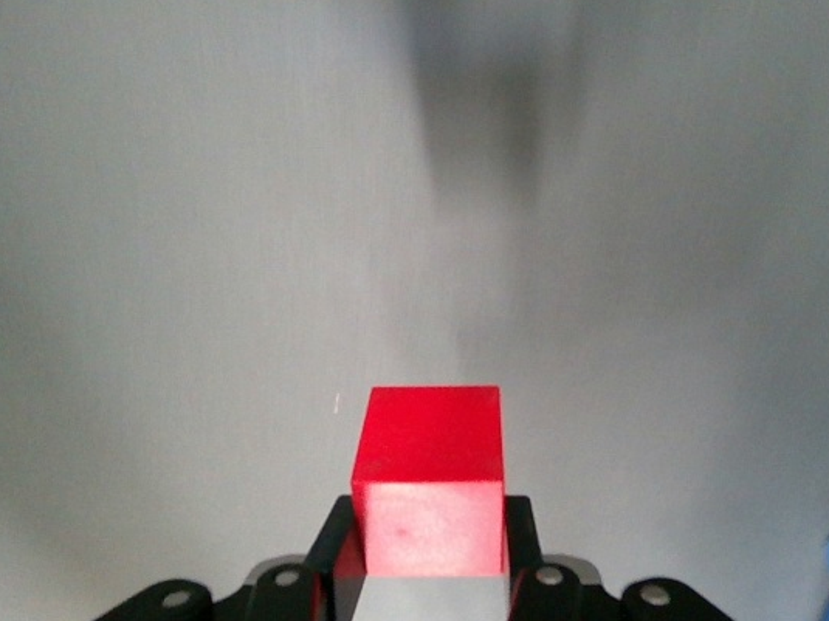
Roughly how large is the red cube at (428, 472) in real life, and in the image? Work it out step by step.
Physical size ≈ 4.7 cm
Endpoints: (428, 387), (428, 575)
Size in pixels = 575 − 387 = 188 px
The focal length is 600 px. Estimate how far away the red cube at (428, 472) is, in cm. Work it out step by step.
Depth = focal length × physical size ÷ size in pixels = 600 × 4.7 ÷ 188 = 15.0 cm
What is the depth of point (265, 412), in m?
0.28
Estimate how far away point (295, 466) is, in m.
0.30
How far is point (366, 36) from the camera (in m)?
0.18
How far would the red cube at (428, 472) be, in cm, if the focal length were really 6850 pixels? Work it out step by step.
Depth = focal length × physical size ÷ size in pixels = 6850 × 4.7 ÷ 188 = 171.2 cm
